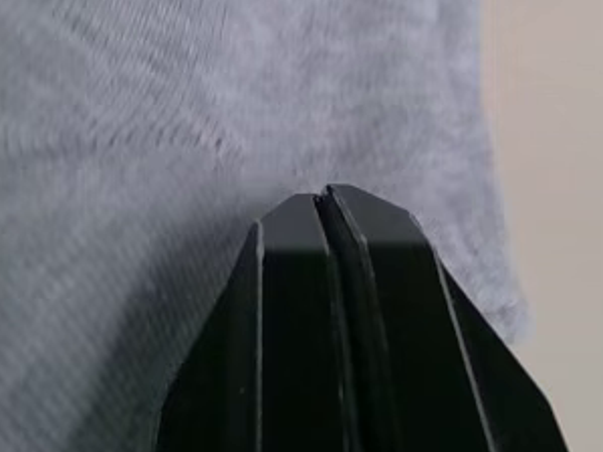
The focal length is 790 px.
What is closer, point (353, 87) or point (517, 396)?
point (517, 396)

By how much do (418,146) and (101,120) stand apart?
4.8 cm

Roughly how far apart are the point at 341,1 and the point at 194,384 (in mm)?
70

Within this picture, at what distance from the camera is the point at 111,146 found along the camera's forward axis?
90mm

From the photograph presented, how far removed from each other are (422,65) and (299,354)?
0.066 meters

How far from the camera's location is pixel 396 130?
11.5 cm

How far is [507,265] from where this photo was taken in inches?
4.66

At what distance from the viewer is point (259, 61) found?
106mm

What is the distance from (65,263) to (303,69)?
1.80 inches

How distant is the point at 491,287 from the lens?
0.386ft

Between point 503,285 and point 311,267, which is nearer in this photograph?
point 311,267

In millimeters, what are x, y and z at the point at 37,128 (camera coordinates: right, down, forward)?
(-29, -11, 85)

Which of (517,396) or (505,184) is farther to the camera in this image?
(505,184)

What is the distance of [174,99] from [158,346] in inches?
1.22

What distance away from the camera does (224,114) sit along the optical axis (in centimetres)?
10.1

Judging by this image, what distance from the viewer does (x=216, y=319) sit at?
0.069 m

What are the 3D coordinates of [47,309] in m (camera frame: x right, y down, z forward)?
(-0.026, 0.008, 0.079)

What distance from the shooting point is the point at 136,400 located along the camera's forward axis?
7.8 centimetres

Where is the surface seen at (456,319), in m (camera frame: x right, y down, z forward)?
(0.013, 0.008, 0.070)

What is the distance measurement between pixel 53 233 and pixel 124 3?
31mm

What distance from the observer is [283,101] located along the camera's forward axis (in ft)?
0.353
